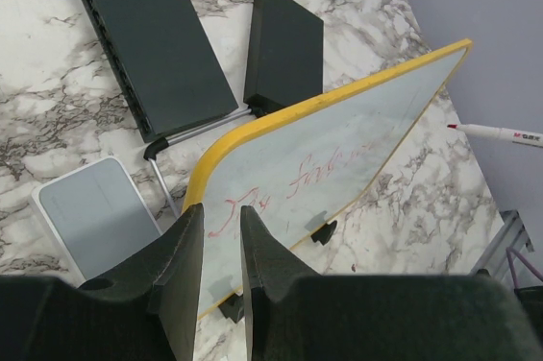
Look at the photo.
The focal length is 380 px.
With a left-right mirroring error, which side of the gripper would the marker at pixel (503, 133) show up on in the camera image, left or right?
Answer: Left.
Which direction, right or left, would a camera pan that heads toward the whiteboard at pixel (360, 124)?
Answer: Right.
